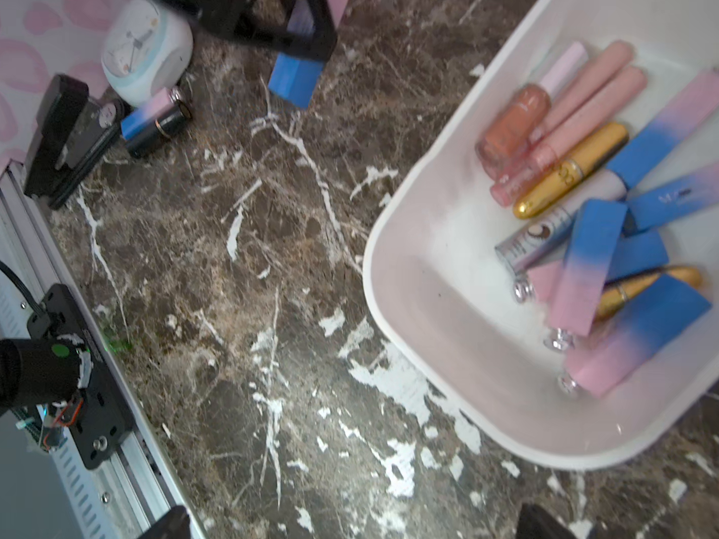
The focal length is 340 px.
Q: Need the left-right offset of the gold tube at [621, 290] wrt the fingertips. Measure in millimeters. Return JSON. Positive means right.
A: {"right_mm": 155}
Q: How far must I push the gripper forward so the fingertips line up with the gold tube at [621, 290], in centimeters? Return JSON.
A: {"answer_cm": 11.8}
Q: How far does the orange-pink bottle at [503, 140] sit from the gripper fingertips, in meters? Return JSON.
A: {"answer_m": 0.207}
